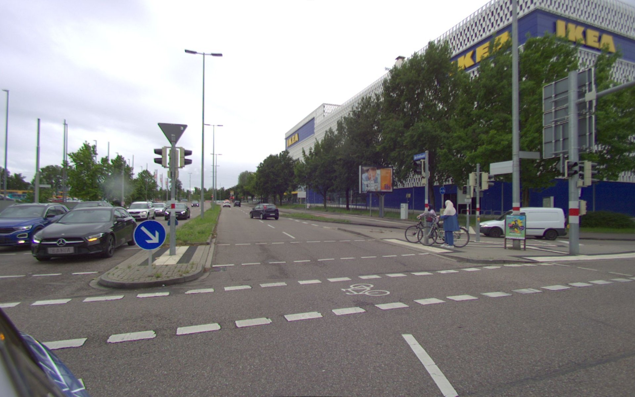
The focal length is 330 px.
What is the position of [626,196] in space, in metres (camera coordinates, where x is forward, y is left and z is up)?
(44.31, -42.14, 0.17)

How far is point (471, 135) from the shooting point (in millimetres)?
26814

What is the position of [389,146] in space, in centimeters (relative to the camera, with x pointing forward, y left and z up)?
(3840, -897, 574)

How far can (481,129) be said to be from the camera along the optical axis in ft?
85.0

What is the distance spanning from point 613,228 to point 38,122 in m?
53.8

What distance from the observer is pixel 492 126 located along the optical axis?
26171mm

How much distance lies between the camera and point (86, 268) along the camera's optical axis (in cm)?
807

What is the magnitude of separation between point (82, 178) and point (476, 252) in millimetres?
56688

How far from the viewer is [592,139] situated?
443 inches

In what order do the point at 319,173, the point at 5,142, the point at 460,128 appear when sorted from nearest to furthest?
the point at 460,128 < the point at 5,142 < the point at 319,173

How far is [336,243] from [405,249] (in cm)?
282

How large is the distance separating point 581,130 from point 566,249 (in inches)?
177

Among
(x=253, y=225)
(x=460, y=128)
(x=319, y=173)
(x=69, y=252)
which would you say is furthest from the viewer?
(x=319, y=173)

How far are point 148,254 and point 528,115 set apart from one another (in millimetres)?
28508

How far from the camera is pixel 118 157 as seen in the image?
219 feet

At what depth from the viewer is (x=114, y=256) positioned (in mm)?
9836

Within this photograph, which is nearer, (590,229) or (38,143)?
(590,229)

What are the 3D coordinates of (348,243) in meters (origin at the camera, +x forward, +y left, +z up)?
(13.20, -1.44, -1.79)

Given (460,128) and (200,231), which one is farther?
(460,128)

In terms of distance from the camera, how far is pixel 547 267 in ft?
27.6

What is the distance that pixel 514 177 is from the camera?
25420 millimetres

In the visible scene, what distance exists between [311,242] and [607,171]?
2433 cm

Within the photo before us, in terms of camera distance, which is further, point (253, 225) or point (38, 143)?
point (38, 143)
